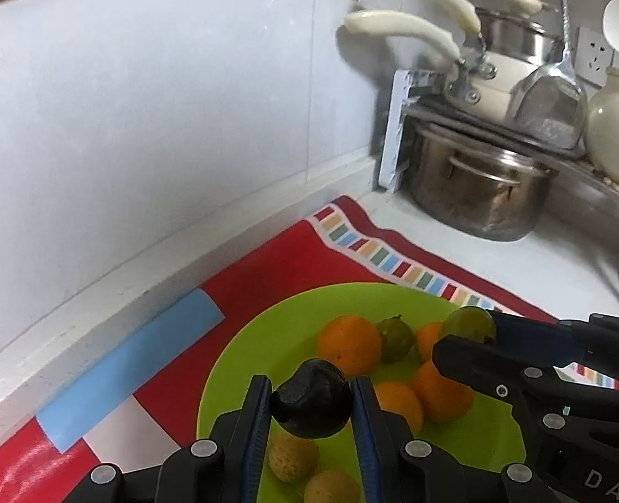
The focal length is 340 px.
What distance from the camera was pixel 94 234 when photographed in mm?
181

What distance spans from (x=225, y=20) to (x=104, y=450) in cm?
28.9

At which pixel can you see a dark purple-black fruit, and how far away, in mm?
[313, 406], 102 mm

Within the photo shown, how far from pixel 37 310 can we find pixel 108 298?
5.1 centimetres

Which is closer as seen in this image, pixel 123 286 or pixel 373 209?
pixel 123 286

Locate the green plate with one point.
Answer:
(248, 366)

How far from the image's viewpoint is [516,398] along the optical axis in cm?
9.1

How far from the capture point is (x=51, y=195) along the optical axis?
14.7cm

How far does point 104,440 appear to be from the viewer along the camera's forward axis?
158mm

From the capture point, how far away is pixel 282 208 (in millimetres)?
308

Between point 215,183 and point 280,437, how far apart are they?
185mm

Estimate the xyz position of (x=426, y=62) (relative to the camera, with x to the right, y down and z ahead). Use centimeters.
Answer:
(18.3, -30.9, 46.4)

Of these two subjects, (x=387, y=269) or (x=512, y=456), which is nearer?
(x=512, y=456)

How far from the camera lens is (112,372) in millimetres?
188

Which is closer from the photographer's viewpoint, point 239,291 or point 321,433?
point 321,433

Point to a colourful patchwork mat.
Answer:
[292, 261]

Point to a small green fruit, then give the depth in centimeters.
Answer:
[396, 331], 21.3 centimeters

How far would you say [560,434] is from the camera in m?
0.06

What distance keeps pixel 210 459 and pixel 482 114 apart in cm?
39.5

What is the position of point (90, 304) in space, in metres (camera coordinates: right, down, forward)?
(-0.143, 0.030, 0.188)

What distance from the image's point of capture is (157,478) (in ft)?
0.19
